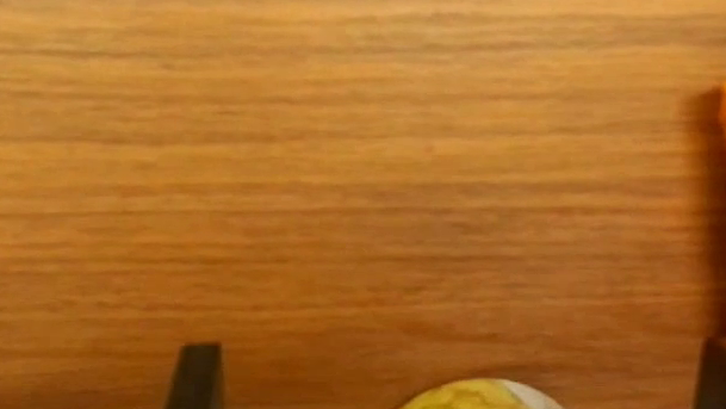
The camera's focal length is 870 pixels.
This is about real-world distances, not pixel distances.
| distance from the point at 444,84 to the point at 275,24 | 4.1 cm. |
| depth to the point at 531,173 | 21.5 cm. |
| depth of the point at 275,24 | 20.3 cm. |
| the point at 444,84 camera distance | 21.0 cm. |
| measured depth of the point at 615,375 | 22.3 cm. |
| point-to-point distance the point at 130,286–the point at 17,316 | 2.7 cm. |
